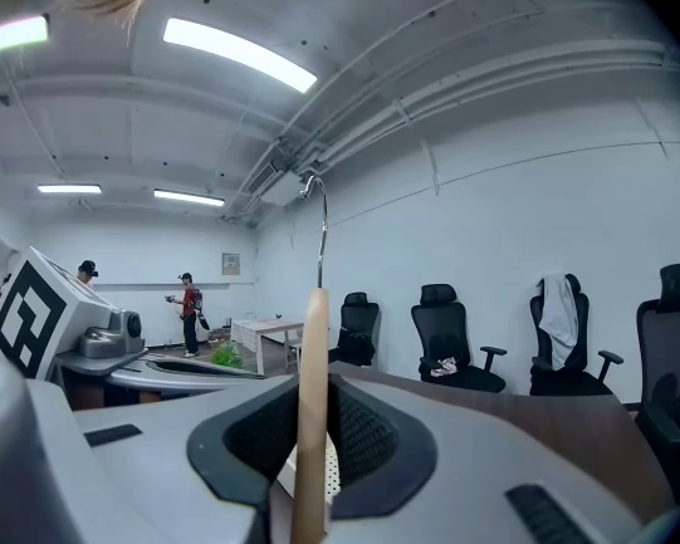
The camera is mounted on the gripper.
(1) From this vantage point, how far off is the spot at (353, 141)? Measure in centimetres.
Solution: In camera coordinates, the spot at (353, 141) has a depth of 197 centimeters.
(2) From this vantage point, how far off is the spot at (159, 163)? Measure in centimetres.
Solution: In camera coordinates, the spot at (159, 163) has a depth of 216 centimeters.
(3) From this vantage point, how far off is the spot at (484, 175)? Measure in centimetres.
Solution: In camera coordinates, the spot at (484, 175) has a depth of 147 centimeters.
